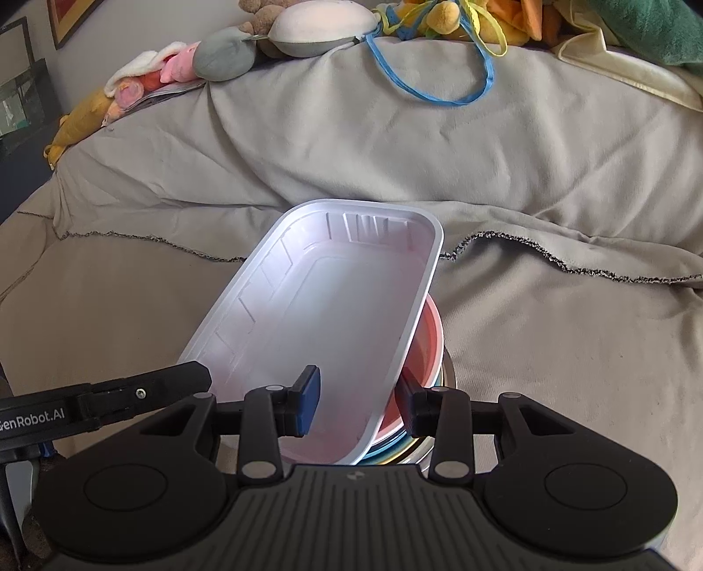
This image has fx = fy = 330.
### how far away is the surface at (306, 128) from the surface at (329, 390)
Roughly 418 mm in a straight line.

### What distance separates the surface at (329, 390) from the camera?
162 mm from the camera.

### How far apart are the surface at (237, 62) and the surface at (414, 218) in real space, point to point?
Estimated: 453 mm.

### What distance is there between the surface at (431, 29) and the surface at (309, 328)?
It's about 435 mm.

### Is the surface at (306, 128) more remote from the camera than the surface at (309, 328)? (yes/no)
yes

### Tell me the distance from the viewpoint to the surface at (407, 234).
I'd say 194 mm.

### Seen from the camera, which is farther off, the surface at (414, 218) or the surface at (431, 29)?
The surface at (431, 29) is more distant.

